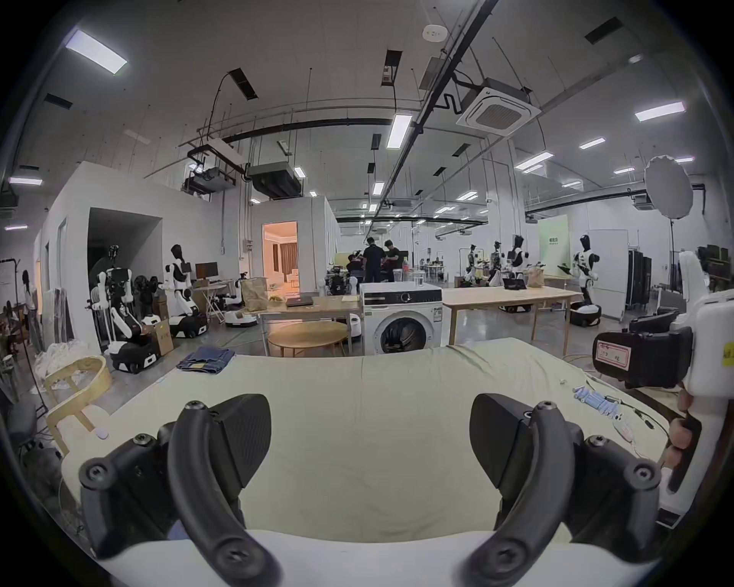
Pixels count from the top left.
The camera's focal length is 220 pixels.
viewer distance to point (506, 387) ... 2.2 ft
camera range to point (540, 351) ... 3.0 ft
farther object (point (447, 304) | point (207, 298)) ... point (207, 298)
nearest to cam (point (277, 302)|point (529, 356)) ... point (529, 356)
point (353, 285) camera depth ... 9.5 ft
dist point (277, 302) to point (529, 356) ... 6.0 ft
